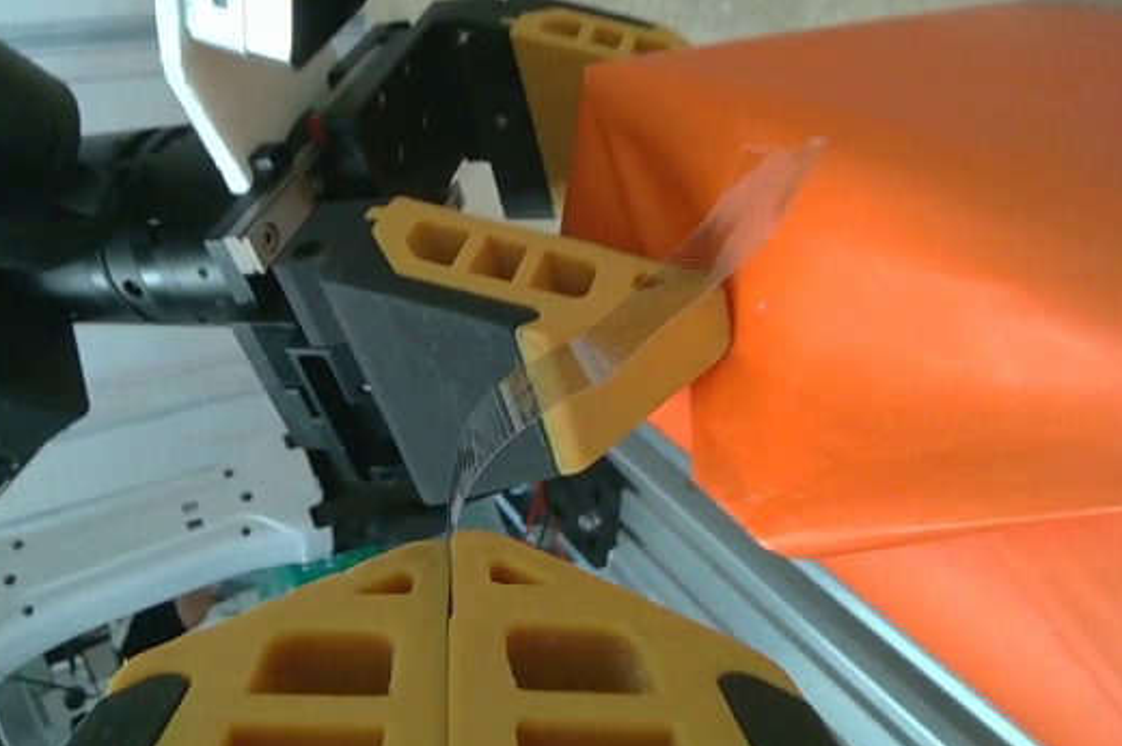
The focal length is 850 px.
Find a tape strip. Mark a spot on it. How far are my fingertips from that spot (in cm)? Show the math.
Where the fingertips would meet: at (458, 574), depth ~ 9.4 cm
Tape strip: at (747, 214), depth ~ 14.5 cm
Ahead = object depth - fingertip depth = 14.5 - 9.4 = 5.1 cm
Right of the fingertips ~ 5.0 cm
Down from the fingertips ~ -4.3 cm
Straight-line distance = sqrt(ahead**2 + right**2 + down**2) = sqrt(5.1**2 + 5.0**2 + (-4.3)**2) = 8.3 cm
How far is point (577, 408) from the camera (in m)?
0.141
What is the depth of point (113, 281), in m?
0.216
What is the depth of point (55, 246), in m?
0.209
